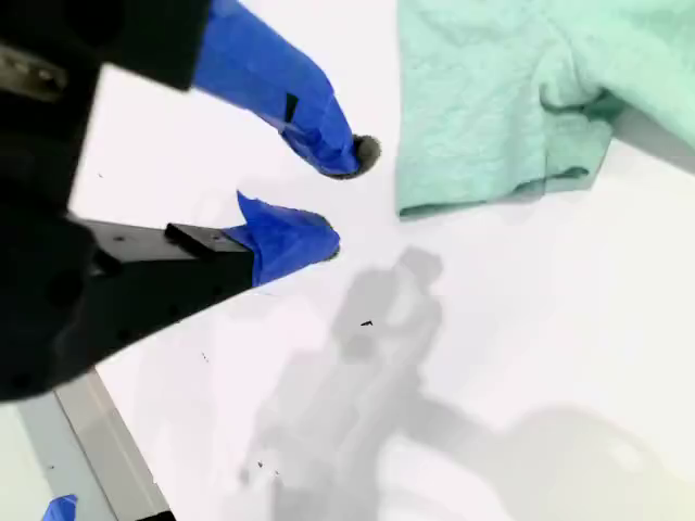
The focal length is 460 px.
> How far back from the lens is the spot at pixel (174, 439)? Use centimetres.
Estimated at 22.4 cm.
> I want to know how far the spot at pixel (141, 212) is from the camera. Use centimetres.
It's roughly 29.9 cm from the lens.
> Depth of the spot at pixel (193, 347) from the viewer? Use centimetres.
I'd estimate 23.6 cm.
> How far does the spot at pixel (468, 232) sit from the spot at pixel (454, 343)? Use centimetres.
My estimate is 4.3 cm.
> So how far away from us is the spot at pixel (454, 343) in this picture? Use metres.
0.156 m, roughly.
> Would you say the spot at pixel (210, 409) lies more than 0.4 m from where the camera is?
Nope.
